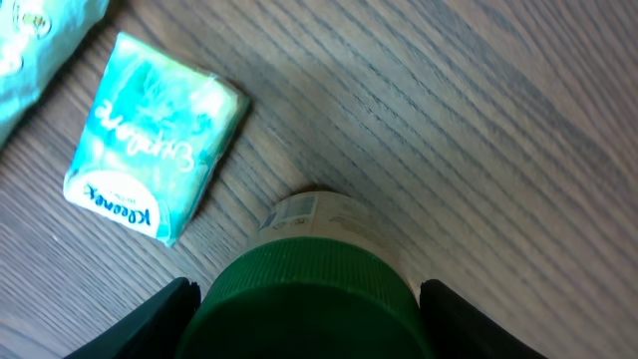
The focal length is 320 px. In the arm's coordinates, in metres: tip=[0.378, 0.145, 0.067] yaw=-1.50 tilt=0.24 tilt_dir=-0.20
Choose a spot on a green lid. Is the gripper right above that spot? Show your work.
Green lid: at (309, 299)
Where the gripper would land: (315, 296)
Error right in the image ≈ -0.003 m
Error up in the image ≈ 0.015 m
Image right, in the arm's axes = (cos(yaw), sin(yaw)) = (cos(-1.50), sin(-1.50)) = (0.071, -0.997)
Image up, in the arm's axes = (-sin(yaw), cos(yaw)) = (0.997, 0.071)
Move = error right × image right + error up × image up = -0.003 × (0.071, -0.997) + 0.015 × (0.997, 0.071) = (0.015, 0.004) m
Target = tip + move = (0.378, 0.145) + (0.015, 0.004) = (0.393, 0.149) m
Distance to move = √(0.015² + 0.004²) = 0.016 m
Lined up (within 0.02 m)? 0.016 < 0.02, so yes
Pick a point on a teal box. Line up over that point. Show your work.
Teal box: at (166, 110)
Where the gripper would land: (315, 296)
Error right in the image ≈ -0.056 m
Error up in the image ≈ 0.054 m
Image right, in the arm's axes = (cos(yaw), sin(yaw)) = (cos(-1.50), sin(-1.50)) = (0.071, -0.997)
Image up, in the arm's axes = (-sin(yaw), cos(yaw)) = (0.997, 0.071)
Move = error right × image right + error up × image up = -0.056 × (0.071, -0.997) + 0.054 × (0.997, 0.071) = (0.050, 0.060) m
Target = tip + move = (0.378, 0.145) + (0.050, 0.060) = (0.428, 0.205) m
Distance to move = √(0.050² + 0.060²) = 0.078 m
Lined up before the move (within 0.02 m)? 0.078 ≥ 0.02, so no
